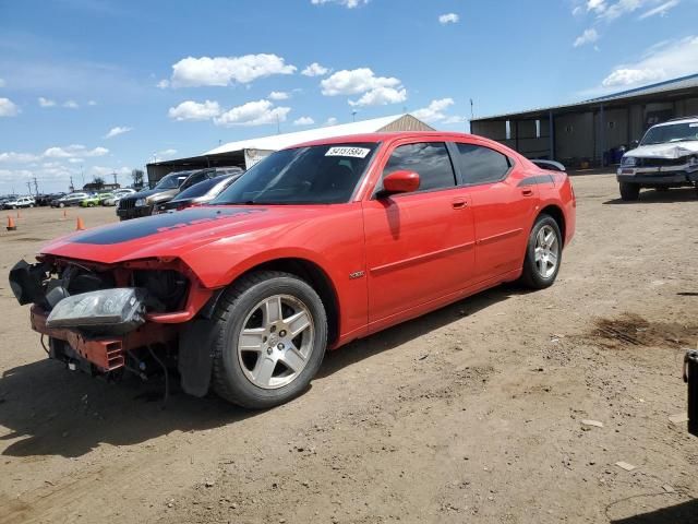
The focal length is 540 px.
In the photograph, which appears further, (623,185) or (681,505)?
(623,185)

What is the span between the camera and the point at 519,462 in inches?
97.6

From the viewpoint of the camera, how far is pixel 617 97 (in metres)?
31.7

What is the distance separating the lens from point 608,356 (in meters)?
3.61

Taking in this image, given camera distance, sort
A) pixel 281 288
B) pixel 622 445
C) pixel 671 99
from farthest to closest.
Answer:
pixel 671 99, pixel 281 288, pixel 622 445

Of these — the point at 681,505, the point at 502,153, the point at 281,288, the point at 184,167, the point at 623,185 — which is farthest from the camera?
the point at 184,167

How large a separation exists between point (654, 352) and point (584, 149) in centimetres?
3678

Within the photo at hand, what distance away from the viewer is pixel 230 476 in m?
2.54

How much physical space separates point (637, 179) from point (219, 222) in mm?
11182

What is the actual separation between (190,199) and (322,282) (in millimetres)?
8488

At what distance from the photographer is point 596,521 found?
2059 millimetres

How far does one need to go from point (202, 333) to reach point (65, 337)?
820 millimetres

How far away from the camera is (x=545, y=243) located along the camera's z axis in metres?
5.44

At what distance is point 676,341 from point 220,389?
10.3ft

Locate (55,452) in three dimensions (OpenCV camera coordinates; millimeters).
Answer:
(-1580, 1023, 2887)

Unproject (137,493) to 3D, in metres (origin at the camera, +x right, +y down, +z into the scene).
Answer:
(-0.96, 1.06, 2.46)

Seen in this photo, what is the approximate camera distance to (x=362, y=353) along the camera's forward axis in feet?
13.3

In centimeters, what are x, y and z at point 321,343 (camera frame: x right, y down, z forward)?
(-18, 51, 338)

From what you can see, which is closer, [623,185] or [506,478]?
[506,478]

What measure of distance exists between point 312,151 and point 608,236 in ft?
18.8

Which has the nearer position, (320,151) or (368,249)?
(368,249)

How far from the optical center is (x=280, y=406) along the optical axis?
3223 mm

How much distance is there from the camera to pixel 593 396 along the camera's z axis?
3057mm
